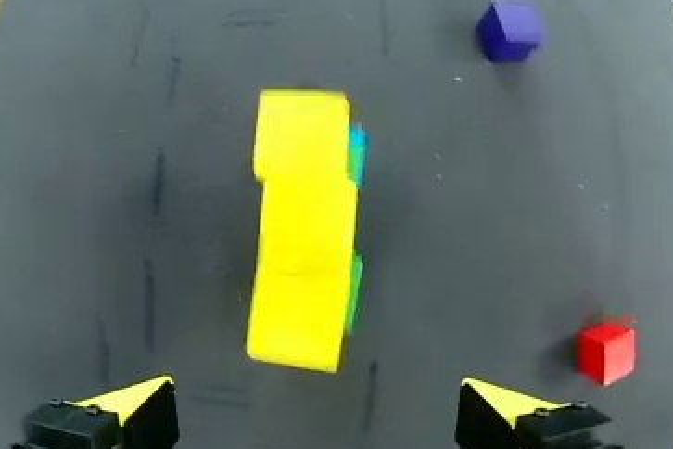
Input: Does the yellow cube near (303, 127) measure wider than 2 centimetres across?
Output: yep
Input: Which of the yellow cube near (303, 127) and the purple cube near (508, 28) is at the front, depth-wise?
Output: It looks like the yellow cube is nearer.
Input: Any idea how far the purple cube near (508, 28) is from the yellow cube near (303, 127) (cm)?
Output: roughly 16.3 centimetres
